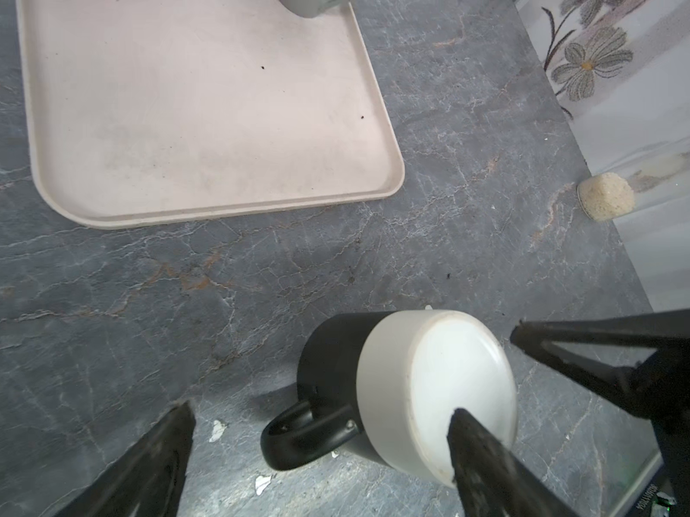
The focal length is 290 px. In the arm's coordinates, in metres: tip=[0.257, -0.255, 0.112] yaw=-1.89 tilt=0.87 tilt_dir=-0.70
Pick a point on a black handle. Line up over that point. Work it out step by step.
Black handle: at (298, 437)
Going straight down, the gripper lands at: (251, 391)
Error right in the image ≈ 0.011 m
Error up in the image ≈ -0.014 m
Image right, in the arm's axes = (cos(yaw), sin(yaw)) = (cos(-1.89), sin(-1.89)) = (-0.314, -0.949)
Image up, in the arm's axes = (-sin(yaw), cos(yaw)) = (0.949, -0.314)
Move = error right * image right + error up * image up = 0.011 * (-0.314, -0.949) + (-0.014) * (0.949, -0.314) = (-0.017, -0.006) m
New position = tip + move = (0.257, -0.255) + (-0.017, -0.006) = (0.240, -0.261) m
Distance to move = sqrt((-0.017)^2 + (-0.006)^2) = 0.018 m
Lined up before moving (within 0.02 m)? 0.018 < 0.02, so yes
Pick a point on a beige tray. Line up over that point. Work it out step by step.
Beige tray: at (203, 108)
Going straight down, the gripper lands at: (251, 391)
Error right in the image ≈ -0.051 m
Error up in the image ≈ 0.189 m
Image right, in the arm's axes = (cos(yaw), sin(yaw)) = (cos(-1.89), sin(-1.89)) = (-0.314, -0.949)
Image up, in the arm's axes = (-sin(yaw), cos(yaw)) = (0.949, -0.314)
Move = error right * image right + error up * image up = -0.051 * (-0.314, -0.949) + 0.189 * (0.949, -0.314) = (0.195, -0.011) m
New position = tip + move = (0.257, -0.255) + (0.195, -0.011) = (0.452, -0.266) m
Distance to move = sqrt(0.195^2 + (-0.011)^2) = 0.195 m
Lined up before moving (within 0.02 m)? 0.195 >= 0.02, so no
